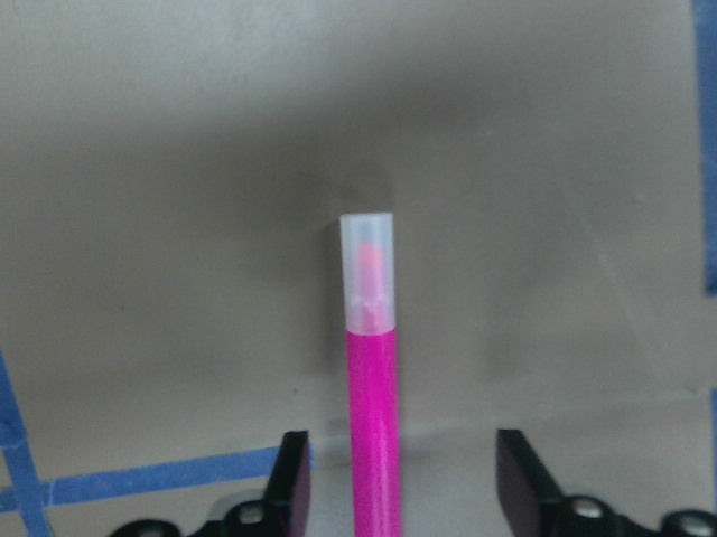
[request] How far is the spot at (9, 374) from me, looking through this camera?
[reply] The range from the camera to the spot at (9, 374) is 18.8 centimeters.
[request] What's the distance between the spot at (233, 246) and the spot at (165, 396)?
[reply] Going straight from the spot at (233, 246) to the spot at (165, 396) covers 6.1 centimeters.
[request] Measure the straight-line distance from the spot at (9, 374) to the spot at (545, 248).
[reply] Measured in 3D, the distance from the spot at (9, 374) to the spot at (545, 248) is 19.5 centimeters.
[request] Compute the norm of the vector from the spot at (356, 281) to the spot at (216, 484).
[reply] The real-world distance between the spot at (356, 281) and the spot at (216, 484) is approximately 9.6 centimeters.
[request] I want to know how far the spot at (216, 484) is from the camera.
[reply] In this image, the depth of the spot at (216, 484) is roughly 19.4 centimeters.
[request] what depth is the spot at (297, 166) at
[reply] From the viewpoint of this photo, the spot at (297, 166) is 17.2 centimeters away.
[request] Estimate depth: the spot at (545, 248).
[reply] The spot at (545, 248) lies at roughly 17.5 centimeters from the camera.
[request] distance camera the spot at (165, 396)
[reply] Relative to the camera, the spot at (165, 396) sits at a depth of 18.8 centimeters.
